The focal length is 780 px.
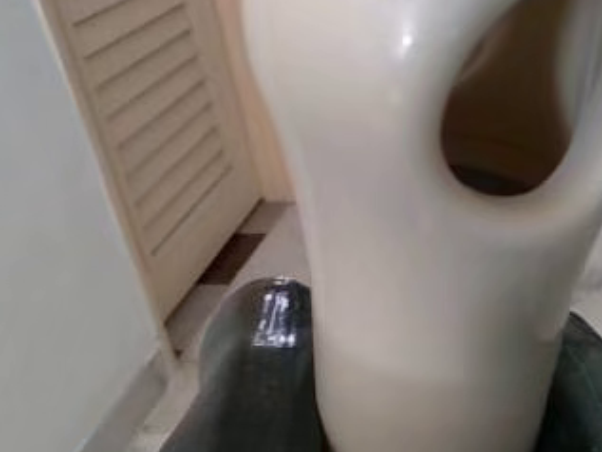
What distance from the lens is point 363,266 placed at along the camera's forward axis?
0.06 m

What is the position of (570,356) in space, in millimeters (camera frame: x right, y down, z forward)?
(26, 12, 72)

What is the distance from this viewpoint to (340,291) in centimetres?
5.9

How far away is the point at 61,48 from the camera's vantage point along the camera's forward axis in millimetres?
1143

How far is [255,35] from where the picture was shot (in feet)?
0.20

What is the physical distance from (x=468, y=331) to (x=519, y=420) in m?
0.01

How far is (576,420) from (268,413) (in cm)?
2.7

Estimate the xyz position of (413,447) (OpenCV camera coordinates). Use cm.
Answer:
(0.9, 1.8, 6.2)

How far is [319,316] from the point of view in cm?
6.3

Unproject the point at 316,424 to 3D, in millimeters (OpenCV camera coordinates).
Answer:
(1, 17, 65)

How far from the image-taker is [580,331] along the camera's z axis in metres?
0.07

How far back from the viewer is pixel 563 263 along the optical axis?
57 mm

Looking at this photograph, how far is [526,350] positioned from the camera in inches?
2.32

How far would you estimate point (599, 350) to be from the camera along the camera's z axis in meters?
0.07
